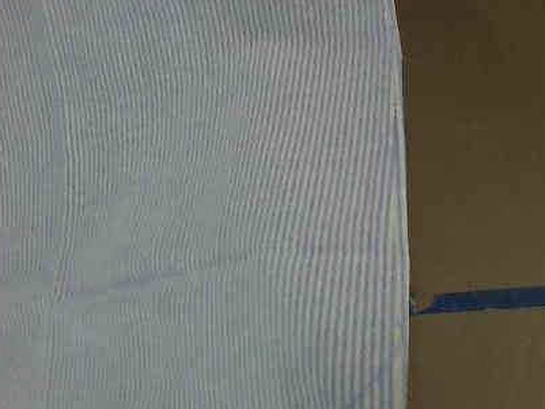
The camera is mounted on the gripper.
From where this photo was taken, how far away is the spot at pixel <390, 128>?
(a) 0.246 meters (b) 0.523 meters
a
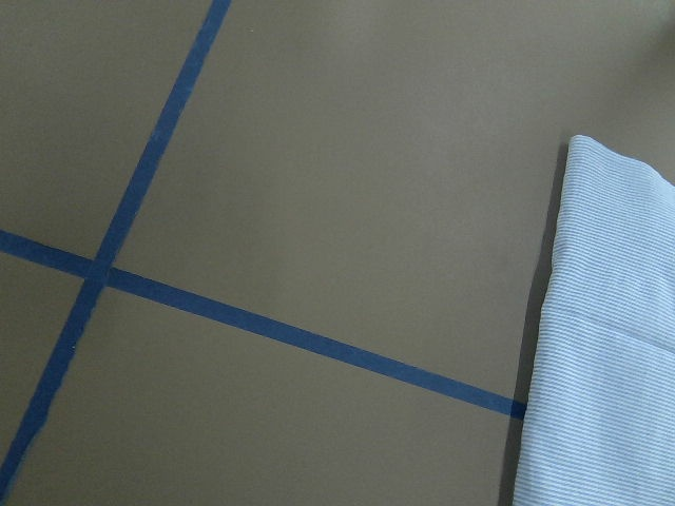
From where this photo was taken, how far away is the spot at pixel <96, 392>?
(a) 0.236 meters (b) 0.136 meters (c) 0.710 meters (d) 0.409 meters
a
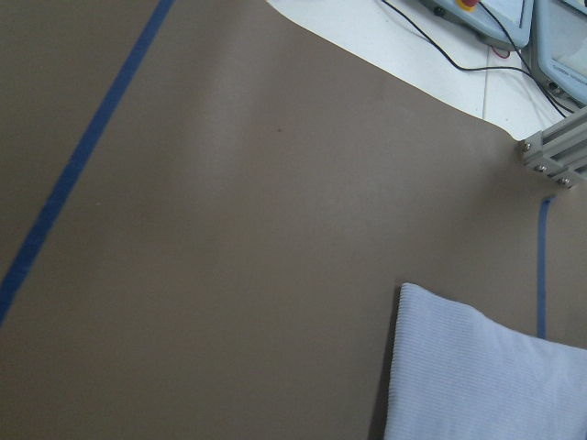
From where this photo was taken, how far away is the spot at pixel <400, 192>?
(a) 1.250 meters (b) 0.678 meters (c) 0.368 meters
c
